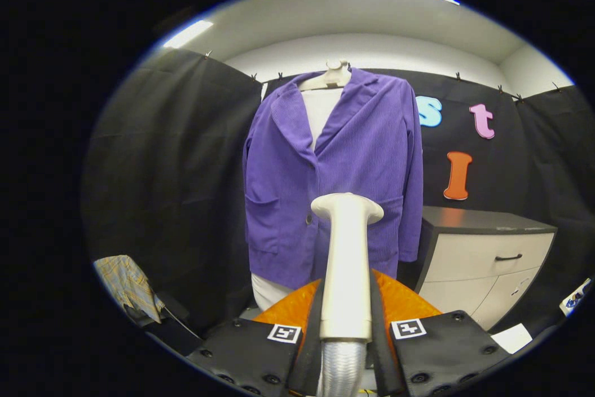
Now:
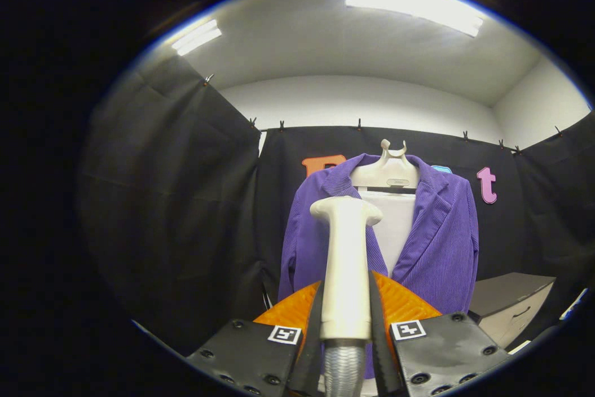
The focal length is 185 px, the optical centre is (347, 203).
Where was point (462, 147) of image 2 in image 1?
[454, 85]
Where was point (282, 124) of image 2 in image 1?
[280, 75]
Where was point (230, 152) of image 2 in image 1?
[233, 100]
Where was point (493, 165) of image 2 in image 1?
[490, 104]
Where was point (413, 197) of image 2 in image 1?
[342, 89]
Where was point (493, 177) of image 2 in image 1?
[489, 114]
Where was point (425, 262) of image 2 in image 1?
[346, 134]
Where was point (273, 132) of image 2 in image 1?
[273, 82]
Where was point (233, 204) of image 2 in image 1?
[237, 141]
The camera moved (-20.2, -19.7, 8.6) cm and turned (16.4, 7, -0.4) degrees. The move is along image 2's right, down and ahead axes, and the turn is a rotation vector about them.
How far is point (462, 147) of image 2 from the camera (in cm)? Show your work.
Same point in image 1: (454, 85)
Lens distortion: too large to triangulate
Estimated depth ≈ 113.3 cm
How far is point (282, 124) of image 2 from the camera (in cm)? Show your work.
Same point in image 1: (280, 75)
Lens distortion: too large to triangulate
Estimated depth ≈ 127.6 cm
